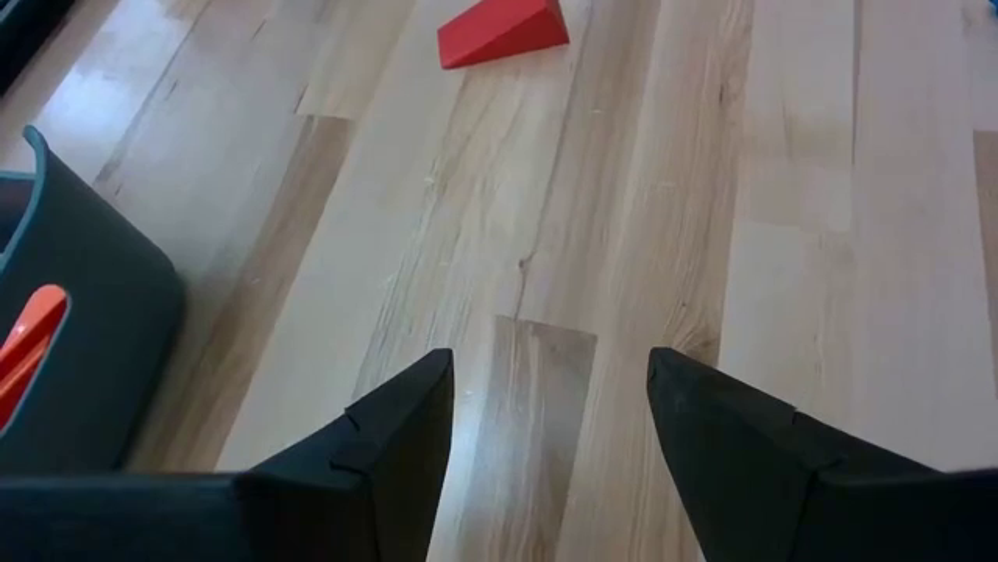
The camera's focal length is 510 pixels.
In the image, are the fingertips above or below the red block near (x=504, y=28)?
In the image, the fingertips are below the red block near (x=504, y=28).
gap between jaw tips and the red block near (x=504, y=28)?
The fingertips are 19.6 centimeters from the red block near (x=504, y=28).
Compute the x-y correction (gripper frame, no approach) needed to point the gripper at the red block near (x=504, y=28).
Aligning the claw with the red block near (x=504, y=28) in gripper coordinates takes 1.0 centimeters to the left and 8.9 centimeters up.
